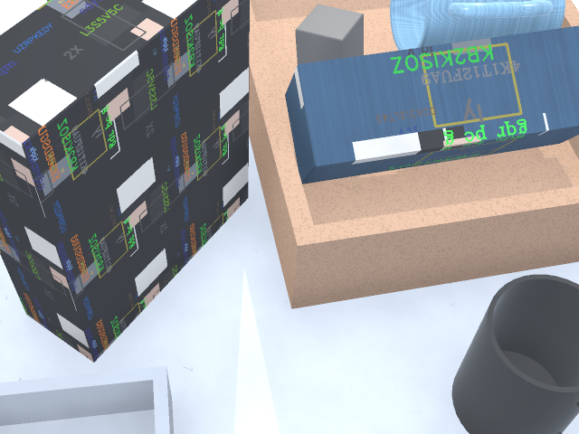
Determine the distance from the box at [434, 104] to the mug at [464, 27]. Measure in centimeters. Roughly is fine. Answer in JSON.
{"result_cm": 7}
How far from the camera would you say the mug at [464, 27] is in centimeters? Roughly is fine. Answer in JSON.
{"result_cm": 56}
Of the two, the point at [251, 174] and the point at [52, 248], which is closest to the camera? Answer in JSON.
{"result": "point at [52, 248]"}
Could you estimate how far the block at [329, 34] is from the camera in centimeters? Roughly is fine. Answer in JSON.
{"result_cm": 60}
How much farther than the point at [278, 197] is the point at [543, 174] from the camera in centimeters? Roughly is fine. Answer in JSON.
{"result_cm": 9}
